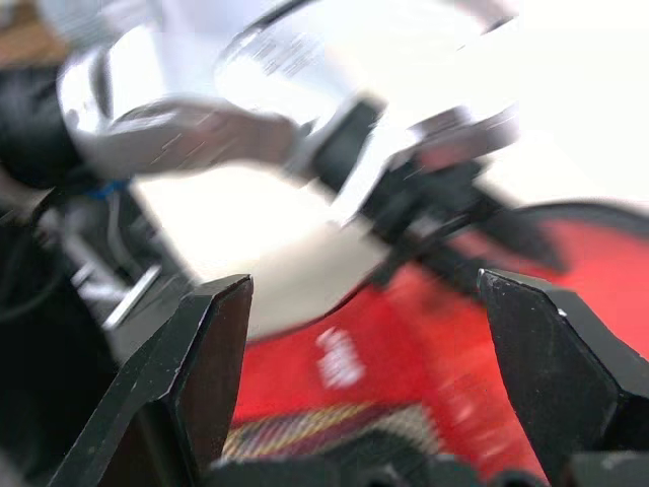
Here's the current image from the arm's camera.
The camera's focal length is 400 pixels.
Camera-to-point at <57, 98> range?
A) 0.180m
B) 1.265m
C) 0.661m
D) 0.345m
-> A
Determine whether the point at <212, 53> is located at a distance greater than 0.077m from the camera.
A) Yes
B) No
-> A
So how far away from us is the point at <315, 132> in this picture?
A) 0.186m
B) 0.265m
-> A
What's the depth of the point at <355, 370> in this frame?
A) 0.199m
B) 0.107m
-> A
